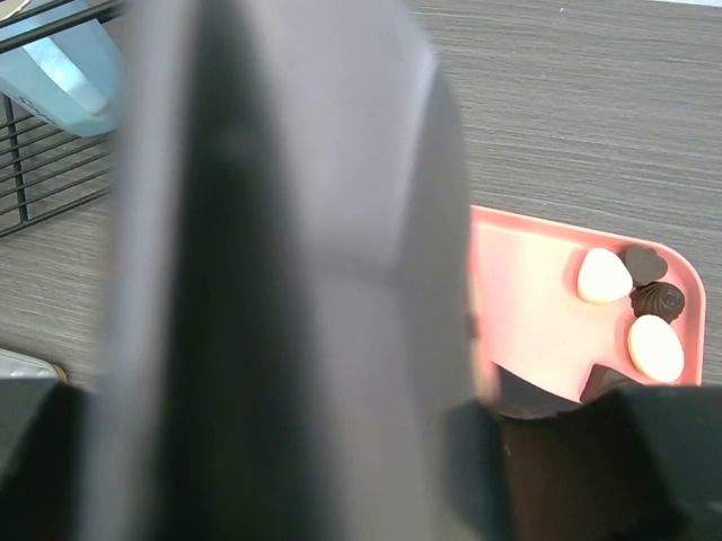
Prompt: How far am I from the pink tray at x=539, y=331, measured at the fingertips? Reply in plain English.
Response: Distance from the claw tips to the pink tray is estimated at 7.0 inches.

